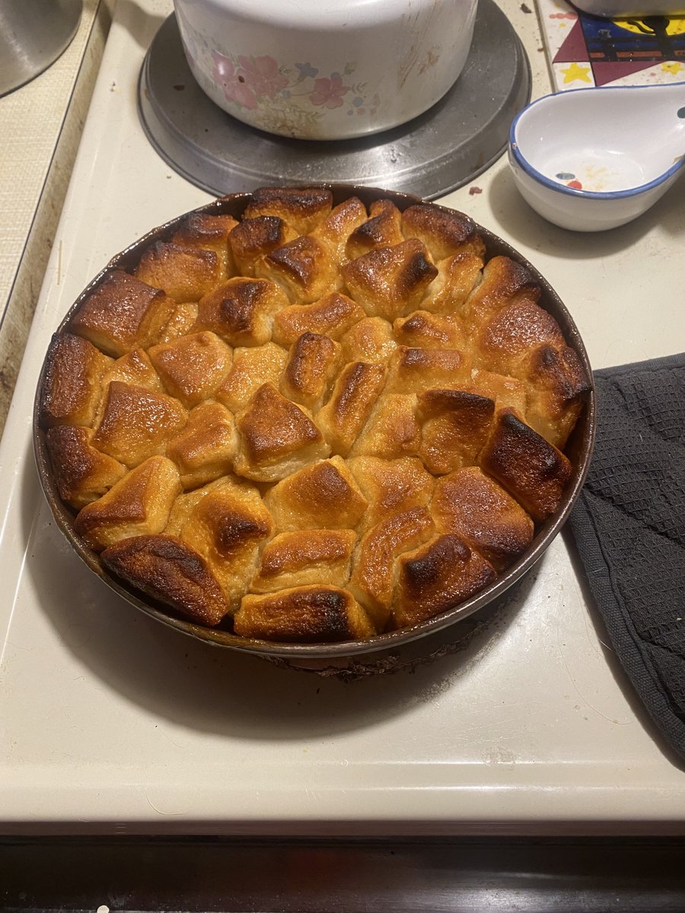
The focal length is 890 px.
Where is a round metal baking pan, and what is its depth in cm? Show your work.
Location: (393, 636)
Edge pixels: (42, 485), (590, 444)
Span in the image = sqrt((590 - 42)**2 + (485 - 444)**2) = 550 px
Actual span ~ 24.5 cm
Depth = focal length * actual span / span in the image = 890 * 24.5 / 550 = 39.6 cm
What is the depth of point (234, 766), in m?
0.43
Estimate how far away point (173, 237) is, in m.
0.48
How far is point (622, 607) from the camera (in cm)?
44.5
